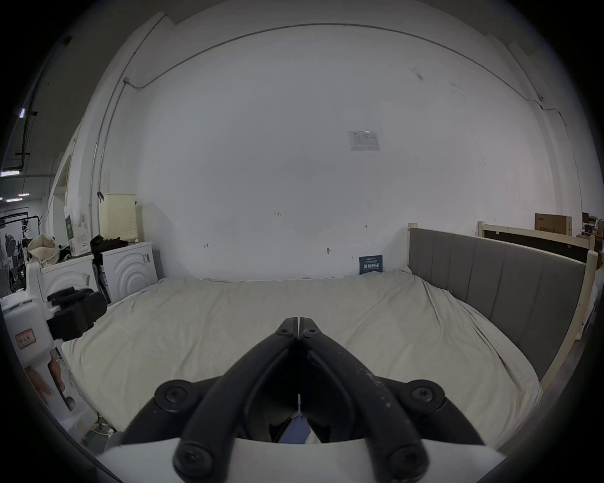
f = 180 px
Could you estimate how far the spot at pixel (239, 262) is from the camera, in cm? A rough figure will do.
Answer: 133 cm
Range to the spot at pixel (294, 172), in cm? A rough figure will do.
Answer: 121 cm
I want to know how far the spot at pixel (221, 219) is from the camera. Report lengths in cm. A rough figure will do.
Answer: 130 cm
